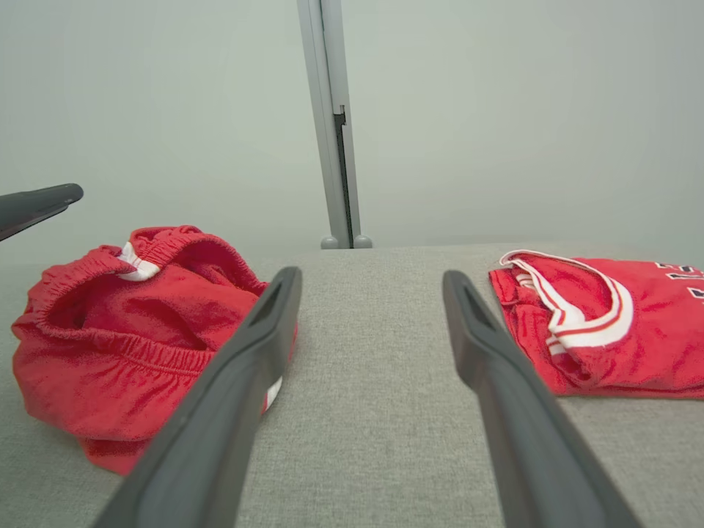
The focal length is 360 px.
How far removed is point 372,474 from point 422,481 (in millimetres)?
28

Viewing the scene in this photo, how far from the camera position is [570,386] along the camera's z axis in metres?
0.224

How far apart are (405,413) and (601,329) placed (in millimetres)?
143

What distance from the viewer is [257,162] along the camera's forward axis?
0.699 metres

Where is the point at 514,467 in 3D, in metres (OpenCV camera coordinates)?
(0.028, 0.035, 0.059)

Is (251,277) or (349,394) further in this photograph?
(251,277)

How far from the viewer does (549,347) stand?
250mm

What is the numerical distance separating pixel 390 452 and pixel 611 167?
0.664m

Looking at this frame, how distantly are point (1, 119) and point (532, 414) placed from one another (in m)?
1.042

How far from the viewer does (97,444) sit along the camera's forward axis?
0.222 m

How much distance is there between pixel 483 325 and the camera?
3.25 inches

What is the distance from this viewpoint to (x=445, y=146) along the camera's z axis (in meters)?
0.635

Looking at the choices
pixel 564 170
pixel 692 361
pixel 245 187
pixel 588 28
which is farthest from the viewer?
pixel 245 187

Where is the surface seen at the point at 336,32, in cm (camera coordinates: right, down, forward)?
(-2.6, -37.6, 57.2)

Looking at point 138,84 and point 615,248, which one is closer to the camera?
point 615,248

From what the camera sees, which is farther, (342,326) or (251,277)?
(342,326)

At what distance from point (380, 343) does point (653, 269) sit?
0.867ft

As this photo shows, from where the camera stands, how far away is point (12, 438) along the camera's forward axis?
25.0cm

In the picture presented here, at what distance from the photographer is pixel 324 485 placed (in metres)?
0.201

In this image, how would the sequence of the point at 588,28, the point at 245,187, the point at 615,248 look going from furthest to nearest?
the point at 245,187 → the point at 588,28 → the point at 615,248

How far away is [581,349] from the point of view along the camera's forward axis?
215 mm

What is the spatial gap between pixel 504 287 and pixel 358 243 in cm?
45.3

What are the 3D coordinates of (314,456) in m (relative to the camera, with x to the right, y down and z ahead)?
(-0.022, 0.115, 0.215)
